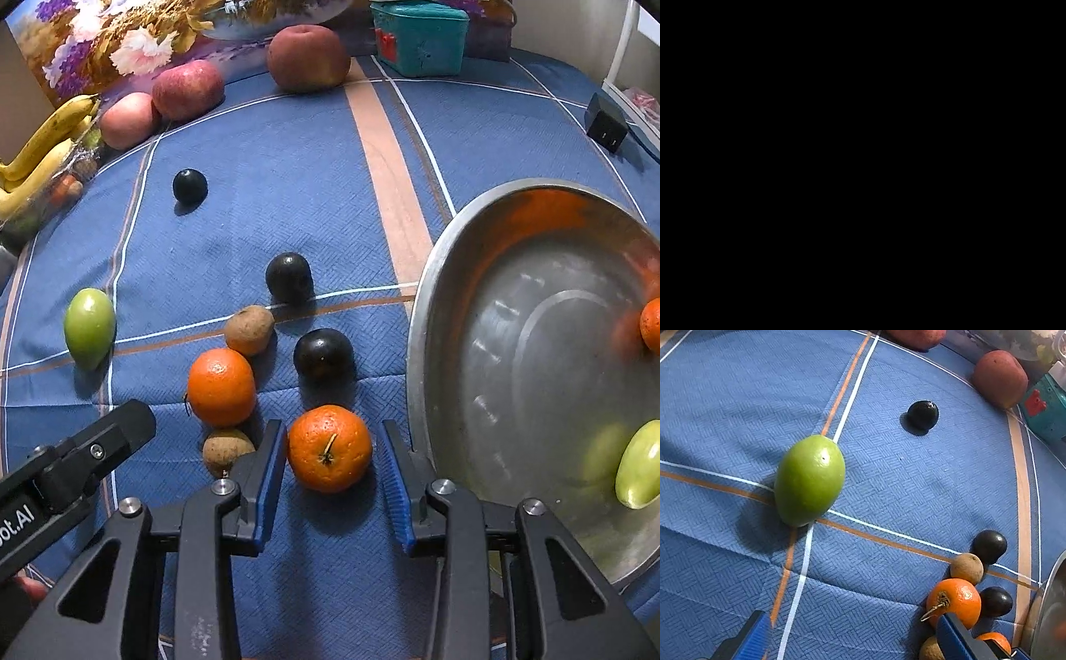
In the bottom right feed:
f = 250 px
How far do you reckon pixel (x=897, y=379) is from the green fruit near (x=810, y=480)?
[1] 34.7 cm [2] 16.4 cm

2

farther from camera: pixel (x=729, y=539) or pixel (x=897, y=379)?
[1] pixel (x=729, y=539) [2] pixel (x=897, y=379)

2

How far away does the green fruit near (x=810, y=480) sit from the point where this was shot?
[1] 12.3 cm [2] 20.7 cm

1

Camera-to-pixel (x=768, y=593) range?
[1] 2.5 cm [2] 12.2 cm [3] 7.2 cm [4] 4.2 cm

2

